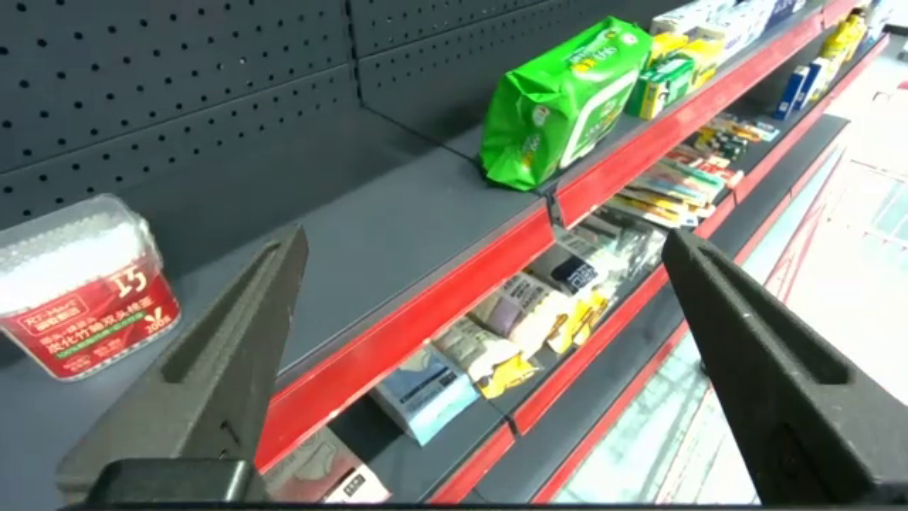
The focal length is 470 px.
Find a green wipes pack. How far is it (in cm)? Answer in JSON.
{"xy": [559, 98], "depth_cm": 37.8}
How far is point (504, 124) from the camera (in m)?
0.421
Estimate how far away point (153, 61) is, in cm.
45.1
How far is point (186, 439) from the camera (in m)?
0.071
